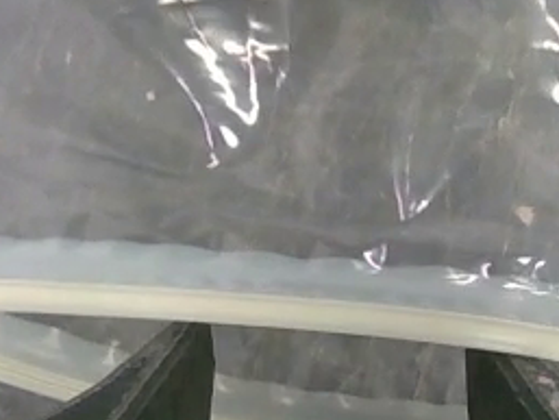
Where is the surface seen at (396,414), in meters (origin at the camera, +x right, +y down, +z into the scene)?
(0.024, 0.041, 0.170)

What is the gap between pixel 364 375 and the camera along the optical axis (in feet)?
0.57

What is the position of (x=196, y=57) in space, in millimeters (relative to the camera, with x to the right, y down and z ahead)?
(-15, -27, 155)

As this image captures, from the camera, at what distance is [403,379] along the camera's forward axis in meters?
0.17

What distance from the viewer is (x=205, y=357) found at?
138 millimetres

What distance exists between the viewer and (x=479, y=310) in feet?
0.40

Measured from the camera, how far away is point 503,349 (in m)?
0.12

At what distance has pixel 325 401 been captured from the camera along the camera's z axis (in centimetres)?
17.3

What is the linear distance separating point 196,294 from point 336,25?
0.193 feet

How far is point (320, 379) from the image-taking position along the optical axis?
17.6 centimetres

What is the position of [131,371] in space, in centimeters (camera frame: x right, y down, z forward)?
(-2.0, 2.2, 11.7)

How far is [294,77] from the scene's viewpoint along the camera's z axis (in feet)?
0.50

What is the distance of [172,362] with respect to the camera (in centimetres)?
11.8
